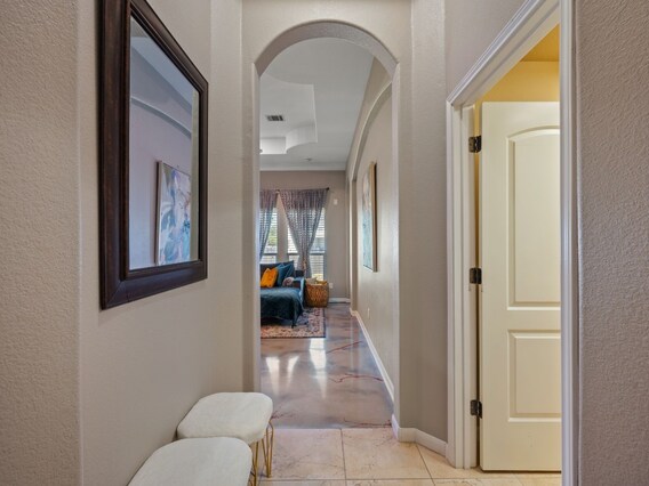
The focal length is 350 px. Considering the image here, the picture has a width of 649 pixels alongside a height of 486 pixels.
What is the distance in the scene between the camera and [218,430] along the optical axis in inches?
57.4

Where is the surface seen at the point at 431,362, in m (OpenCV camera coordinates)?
(0.62, 0.70, 2.05)

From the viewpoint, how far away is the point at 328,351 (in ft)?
13.6

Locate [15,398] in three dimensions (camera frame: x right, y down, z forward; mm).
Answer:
(-656, 332, 754)

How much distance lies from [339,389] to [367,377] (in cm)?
41

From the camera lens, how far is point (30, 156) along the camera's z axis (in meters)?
0.78

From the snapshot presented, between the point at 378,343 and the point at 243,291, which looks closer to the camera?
the point at 243,291

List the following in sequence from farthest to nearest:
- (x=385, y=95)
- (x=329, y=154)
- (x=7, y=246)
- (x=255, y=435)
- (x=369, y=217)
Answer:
(x=329, y=154), (x=369, y=217), (x=385, y=95), (x=255, y=435), (x=7, y=246)

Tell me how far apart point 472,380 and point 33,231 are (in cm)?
197

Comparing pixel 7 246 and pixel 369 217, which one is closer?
pixel 7 246

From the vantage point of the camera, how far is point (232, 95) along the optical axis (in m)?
2.04

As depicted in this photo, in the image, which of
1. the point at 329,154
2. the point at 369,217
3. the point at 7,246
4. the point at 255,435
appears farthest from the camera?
the point at 329,154

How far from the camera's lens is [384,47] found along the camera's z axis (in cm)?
214

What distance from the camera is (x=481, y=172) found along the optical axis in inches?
73.4

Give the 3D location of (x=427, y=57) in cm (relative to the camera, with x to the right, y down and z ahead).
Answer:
(61, -110, 208)

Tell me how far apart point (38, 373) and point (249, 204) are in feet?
4.54

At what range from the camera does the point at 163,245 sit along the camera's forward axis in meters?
1.34

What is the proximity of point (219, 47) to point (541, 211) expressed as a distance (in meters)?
1.97

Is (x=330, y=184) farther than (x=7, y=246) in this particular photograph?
Yes

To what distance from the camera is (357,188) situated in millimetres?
6164

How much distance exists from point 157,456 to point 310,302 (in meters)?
5.73

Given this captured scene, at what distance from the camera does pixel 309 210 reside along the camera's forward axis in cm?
759

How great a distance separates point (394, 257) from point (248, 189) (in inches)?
38.6
